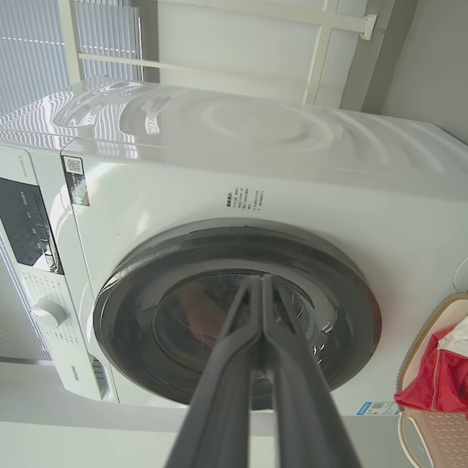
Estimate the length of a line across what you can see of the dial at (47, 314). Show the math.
True size ≈ 5.1 cm
Edges: (37, 302), (58, 326)
Apparent size = sqrt((58 - 37)^2 + (326 - 302)^2) = 32 px
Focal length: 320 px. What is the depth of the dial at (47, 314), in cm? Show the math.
Depth = focal length * true size / apparent size = 320 * 5.1 / 32 = 51.0 cm
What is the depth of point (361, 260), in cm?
46.6
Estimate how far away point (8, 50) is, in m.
1.10
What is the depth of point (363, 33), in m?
1.04
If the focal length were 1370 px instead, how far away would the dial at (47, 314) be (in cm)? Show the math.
Depth = focal length * true size / apparent size = 1370 * 5.1 / 32 = 218.3 cm
